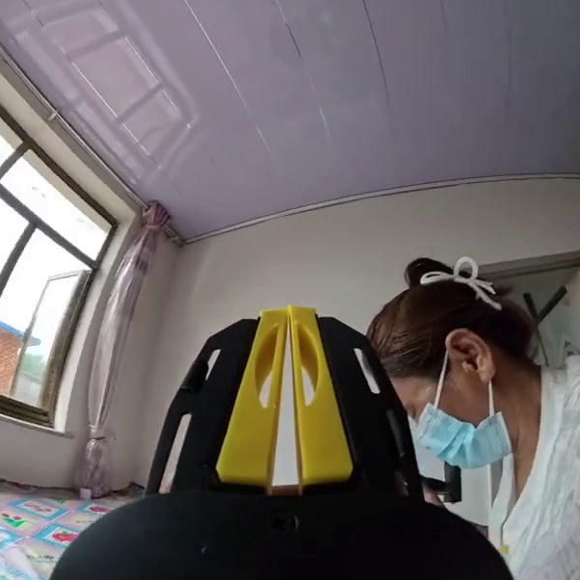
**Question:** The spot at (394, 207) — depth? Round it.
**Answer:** Around 1.94 m.

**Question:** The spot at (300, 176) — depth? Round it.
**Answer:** Around 1.95 m.

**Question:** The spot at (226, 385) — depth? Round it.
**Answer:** Around 0.08 m.

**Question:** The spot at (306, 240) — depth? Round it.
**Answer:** Around 2.10 m.

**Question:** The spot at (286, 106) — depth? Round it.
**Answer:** Around 1.45 m.

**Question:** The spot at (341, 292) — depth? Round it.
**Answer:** Around 1.77 m.

